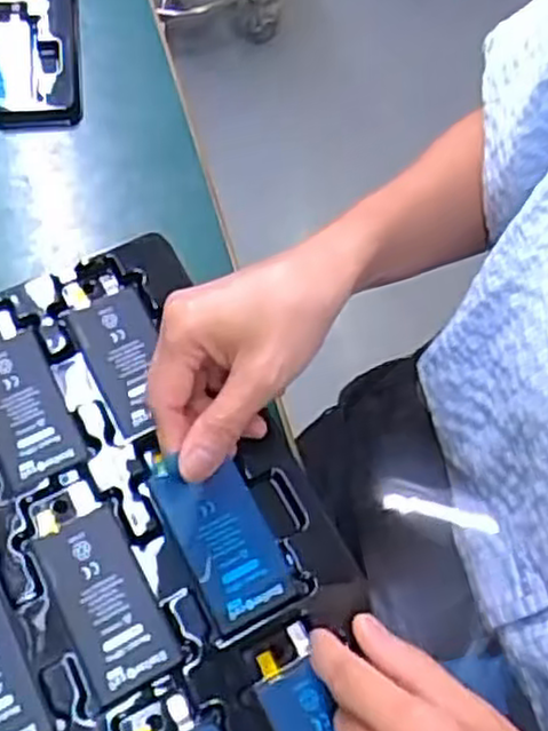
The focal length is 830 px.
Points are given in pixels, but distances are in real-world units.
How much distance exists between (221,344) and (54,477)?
0.113 m

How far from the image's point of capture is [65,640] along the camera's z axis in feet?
1.284

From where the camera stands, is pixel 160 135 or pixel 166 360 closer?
pixel 166 360

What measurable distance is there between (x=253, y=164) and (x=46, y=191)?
1119mm

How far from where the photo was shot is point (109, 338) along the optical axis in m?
0.452

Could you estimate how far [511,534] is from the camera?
39.9 centimetres

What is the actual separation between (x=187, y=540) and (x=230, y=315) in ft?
0.381

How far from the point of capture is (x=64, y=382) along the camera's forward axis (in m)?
0.438

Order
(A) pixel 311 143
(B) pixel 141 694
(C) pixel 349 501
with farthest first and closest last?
(A) pixel 311 143, (C) pixel 349 501, (B) pixel 141 694

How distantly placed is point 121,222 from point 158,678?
281 millimetres

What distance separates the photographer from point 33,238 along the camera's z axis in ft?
1.706

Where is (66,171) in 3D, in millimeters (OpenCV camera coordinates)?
(-140, -131, 543)

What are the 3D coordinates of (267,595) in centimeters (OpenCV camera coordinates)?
(-0.4, 10.9, 40.6)

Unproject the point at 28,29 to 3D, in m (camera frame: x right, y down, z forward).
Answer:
(-0.182, -0.248, 0.584)

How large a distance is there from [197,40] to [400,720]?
138.2 centimetres

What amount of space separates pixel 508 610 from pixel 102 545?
0.193 meters

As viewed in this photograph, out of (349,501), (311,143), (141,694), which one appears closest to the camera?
(141,694)

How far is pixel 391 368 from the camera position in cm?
64.7

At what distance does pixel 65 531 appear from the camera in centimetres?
40.8

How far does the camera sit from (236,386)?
1.274 ft

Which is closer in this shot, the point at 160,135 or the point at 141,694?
the point at 141,694

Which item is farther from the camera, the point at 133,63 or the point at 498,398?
the point at 133,63

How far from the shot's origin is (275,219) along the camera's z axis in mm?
1670
